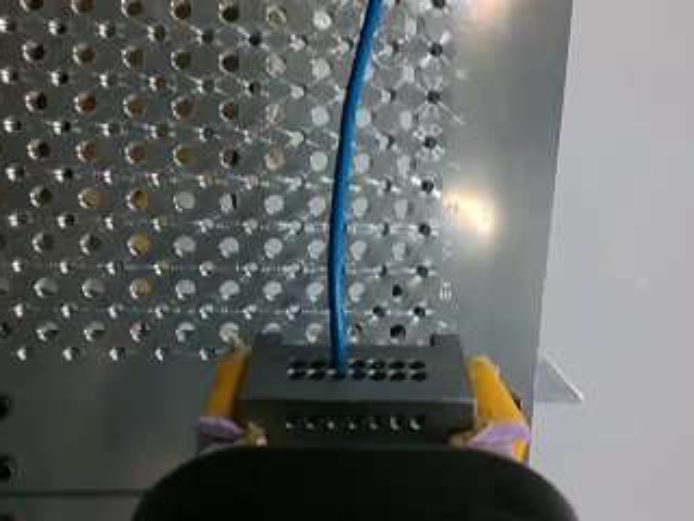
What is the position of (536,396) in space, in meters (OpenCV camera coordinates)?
(0.101, 0.072, 0.345)

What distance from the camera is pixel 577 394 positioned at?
0.352m

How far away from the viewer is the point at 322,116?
294 mm

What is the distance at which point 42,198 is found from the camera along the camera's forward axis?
28.7cm

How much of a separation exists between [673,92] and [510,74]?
0.091m

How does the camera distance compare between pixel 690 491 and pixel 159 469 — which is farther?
pixel 690 491

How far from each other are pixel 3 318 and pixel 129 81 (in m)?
0.119

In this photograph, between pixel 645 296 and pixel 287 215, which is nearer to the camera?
pixel 287 215

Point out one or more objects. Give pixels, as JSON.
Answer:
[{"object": "connector", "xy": [354, 391]}]

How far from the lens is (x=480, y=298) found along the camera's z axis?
31.5 cm

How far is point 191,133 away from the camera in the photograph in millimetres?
288

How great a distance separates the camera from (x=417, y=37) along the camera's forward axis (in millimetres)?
293

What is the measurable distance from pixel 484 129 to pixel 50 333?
8.59 inches

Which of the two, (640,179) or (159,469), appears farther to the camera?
(640,179)

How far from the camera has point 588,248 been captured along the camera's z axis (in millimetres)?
337

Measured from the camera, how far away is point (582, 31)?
31.5cm

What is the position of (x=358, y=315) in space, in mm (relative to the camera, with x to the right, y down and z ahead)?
(6, 26, 310)

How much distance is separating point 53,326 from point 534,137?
23.6cm
